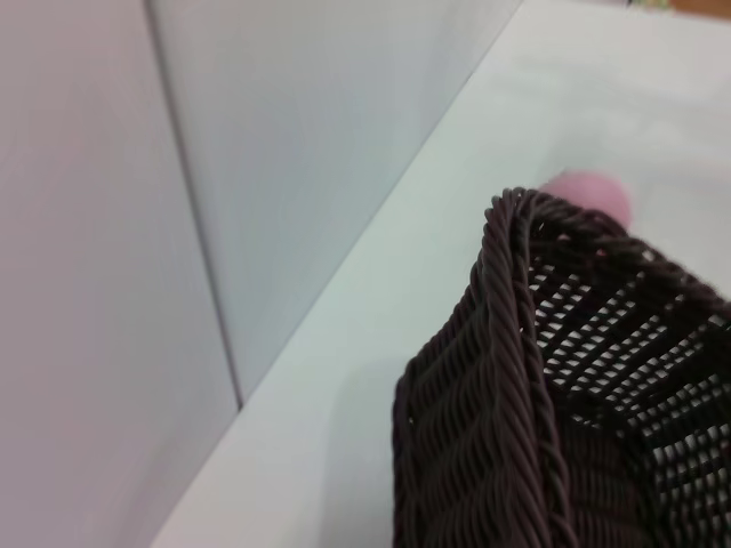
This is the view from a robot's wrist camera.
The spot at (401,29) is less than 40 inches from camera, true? yes
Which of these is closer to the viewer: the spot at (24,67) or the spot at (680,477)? the spot at (24,67)
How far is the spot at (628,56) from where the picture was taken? 26.7 inches
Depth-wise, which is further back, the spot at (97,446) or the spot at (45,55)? the spot at (97,446)
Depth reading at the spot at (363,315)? 17.6 inches
